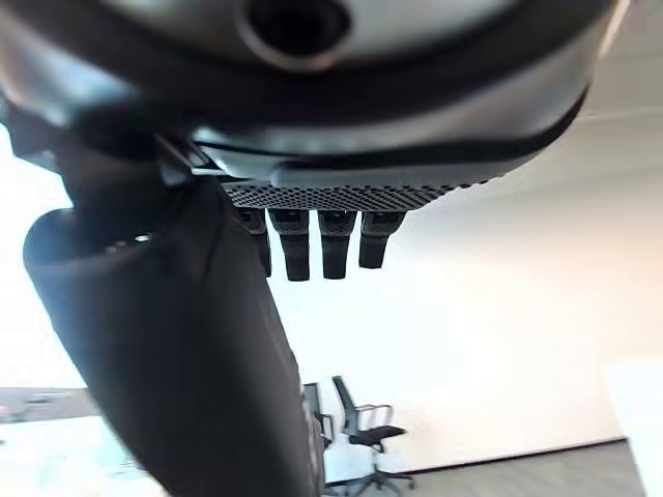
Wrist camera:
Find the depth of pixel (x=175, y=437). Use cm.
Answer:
It's 6.0 cm away.
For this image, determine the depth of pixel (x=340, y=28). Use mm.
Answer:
Around 40 mm.
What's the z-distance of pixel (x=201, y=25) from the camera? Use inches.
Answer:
1.6 in, roughly.
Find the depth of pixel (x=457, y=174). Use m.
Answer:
Close to 0.065 m.
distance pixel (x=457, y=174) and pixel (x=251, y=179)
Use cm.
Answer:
It's about 4.9 cm.
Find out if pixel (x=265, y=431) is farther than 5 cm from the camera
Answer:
Yes.
